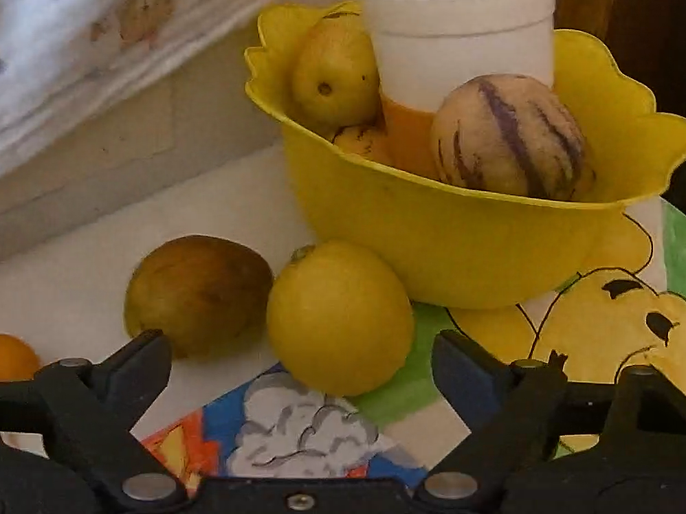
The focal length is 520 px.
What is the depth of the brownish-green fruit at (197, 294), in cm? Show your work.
True size ≈ 4.8 cm
Endpoints: (186, 356), (208, 236)
Size in the image = sqrt((208 - 186)^2 + (356 - 236)^2) = 122 px
Distance = focal length * true size / size in the image = 520 * 4.8 / 122 = 20.5 cm
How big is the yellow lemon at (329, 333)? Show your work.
True size ≈ 5.3 cm
Endpoints: (295, 376), (386, 264)
Size in the image = sqrt((386 - 295)^2 + (376 - 264)^2) = 144 px
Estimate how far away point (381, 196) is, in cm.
17.4
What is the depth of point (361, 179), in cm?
17.3
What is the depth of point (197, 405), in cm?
19.3
